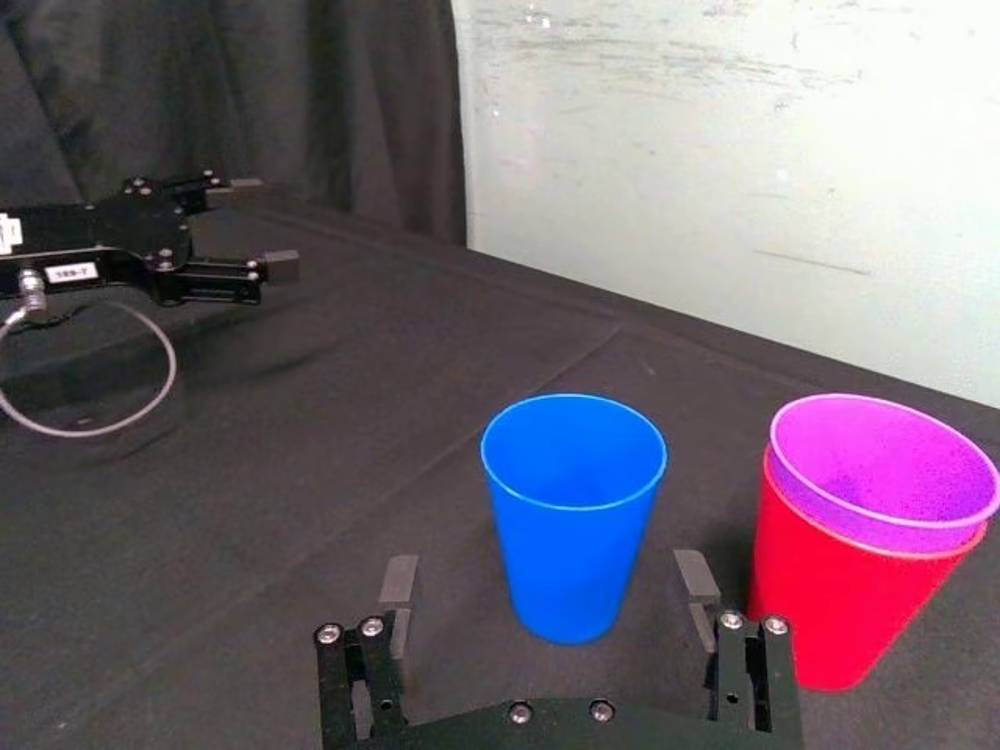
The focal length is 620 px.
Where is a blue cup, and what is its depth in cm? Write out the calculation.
Location: (574, 461)
Endpoints: (521, 619), (592, 396)
Apparent size = √((592 - 521)² + (619 - 396)²) = 234 px
Real size ≈ 9.2 cm
Distance = focal length × real size / apparent size = 620 × 9.2 / 234 = 24.4 cm
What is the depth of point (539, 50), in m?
0.778
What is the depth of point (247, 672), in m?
0.231
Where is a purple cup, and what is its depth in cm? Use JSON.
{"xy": [880, 472], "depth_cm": 22.1}
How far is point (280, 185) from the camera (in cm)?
81.6
